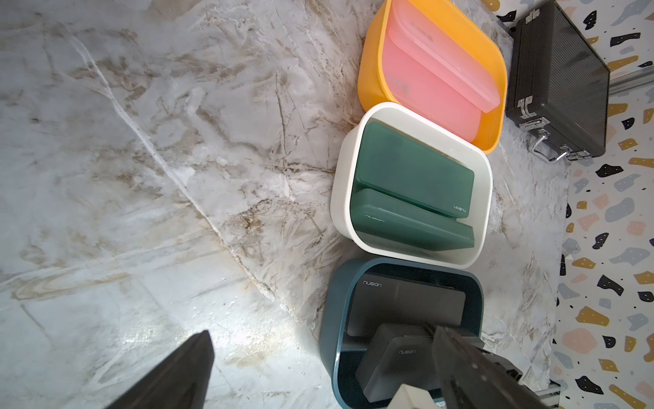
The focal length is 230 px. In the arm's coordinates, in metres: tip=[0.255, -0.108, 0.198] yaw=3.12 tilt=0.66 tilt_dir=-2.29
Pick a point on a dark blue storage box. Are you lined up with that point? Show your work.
Dark blue storage box: at (341, 344)
Going straight down, the gripper lands at: (250, 262)
Gap right in the picture ≈ 0.082 m
Gap up in the picture ≈ -0.074 m
Picture right, in the arm's axes = (cos(yaw), sin(yaw)) = (cos(3.12), sin(3.12)) = (-1.000, 0.022)
Picture up, in the arm's axes = (-sin(yaw), cos(yaw)) = (-0.022, -1.000)
Move = gap right × picture right + gap up × picture up = 0.082 × (-1.000, 0.022) + (-0.074) × (-0.022, -1.000) = (-0.080, 0.076) m
Target = tip + move = (0.255, -0.108) + (-0.080, 0.076) = (0.175, -0.032) m
Distance to move = √((-0.080)² + 0.076²) = 0.110 m
Lined up (within 0.02 m)? 0.110 ≥ 0.02, so no
